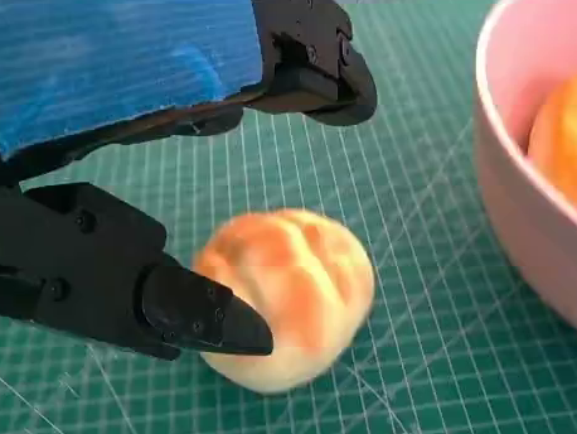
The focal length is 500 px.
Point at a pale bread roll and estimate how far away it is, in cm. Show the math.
Position in the image: (294, 263)
Edges: (278, 211), (294, 386)
Span in the image = √((294 - 278)² + (386 - 211)²) = 176 px
True span ≈ 6.7 cm
Distance = focal length · true span / span in the image = 500 · 6.7 / 176 = 19.0 cm
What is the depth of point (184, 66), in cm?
6.6
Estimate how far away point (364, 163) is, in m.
0.270
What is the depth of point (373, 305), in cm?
21.8
